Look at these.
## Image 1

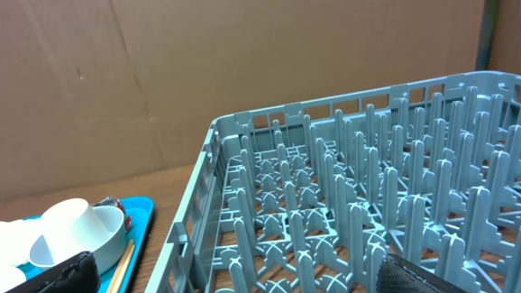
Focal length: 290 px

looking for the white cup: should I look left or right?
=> left
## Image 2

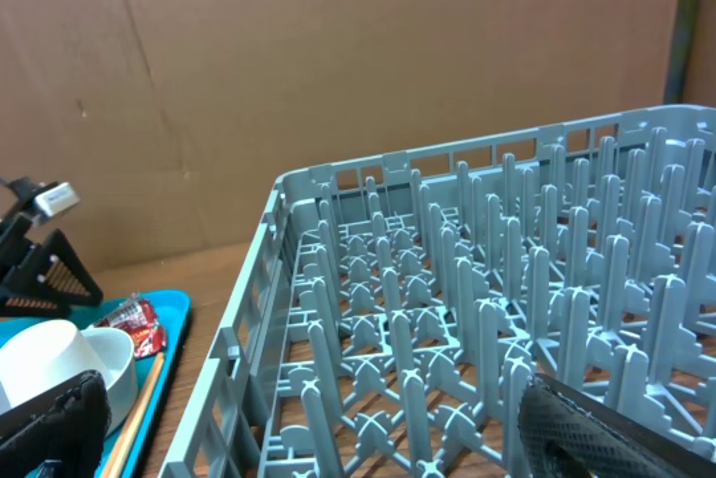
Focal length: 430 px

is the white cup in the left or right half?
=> left
